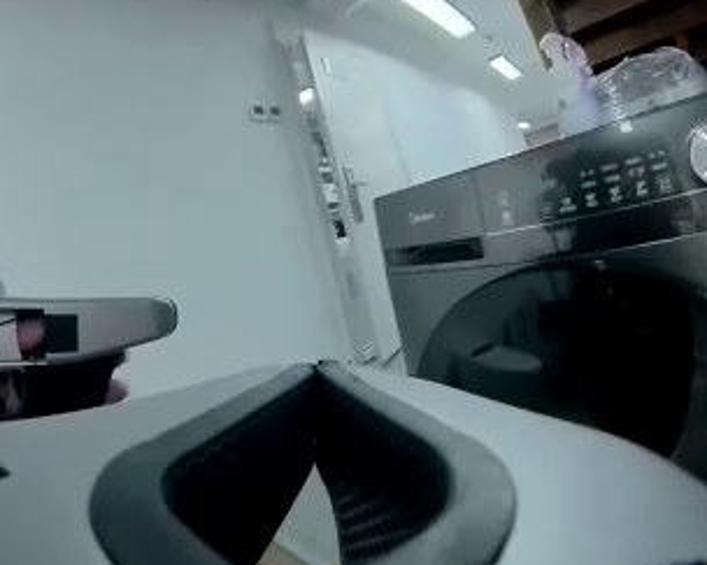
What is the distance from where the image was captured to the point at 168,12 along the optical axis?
1.192m

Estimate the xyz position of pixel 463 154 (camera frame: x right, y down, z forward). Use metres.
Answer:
(1.159, -1.265, 3.373)

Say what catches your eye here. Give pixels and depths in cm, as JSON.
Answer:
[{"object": "washing machine", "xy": [622, 289], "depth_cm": 35.2}]

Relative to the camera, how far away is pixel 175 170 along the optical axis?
1280mm

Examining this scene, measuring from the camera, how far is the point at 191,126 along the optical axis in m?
1.323

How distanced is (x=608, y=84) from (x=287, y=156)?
145.7 centimetres

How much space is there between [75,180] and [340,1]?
2069mm

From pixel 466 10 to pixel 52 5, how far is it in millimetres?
3235

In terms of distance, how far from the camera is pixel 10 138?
80.6cm

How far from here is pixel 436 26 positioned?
9.137ft

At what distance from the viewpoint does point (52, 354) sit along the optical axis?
14.0cm

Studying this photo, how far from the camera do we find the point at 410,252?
561 millimetres

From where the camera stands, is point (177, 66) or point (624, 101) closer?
point (624, 101)

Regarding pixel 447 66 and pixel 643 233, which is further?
pixel 447 66

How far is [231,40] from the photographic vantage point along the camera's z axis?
145.6 centimetres

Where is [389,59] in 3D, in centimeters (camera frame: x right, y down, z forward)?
(34.1, -184.1, 254.1)

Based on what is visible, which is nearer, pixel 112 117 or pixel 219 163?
pixel 112 117

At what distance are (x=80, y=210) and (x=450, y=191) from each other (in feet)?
4.033
